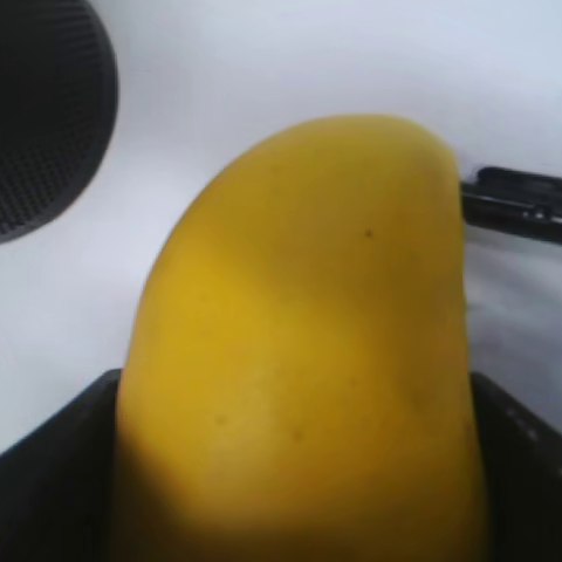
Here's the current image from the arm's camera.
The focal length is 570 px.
| claw tip to the mango @ [303, 340] distance | 1.9 in |
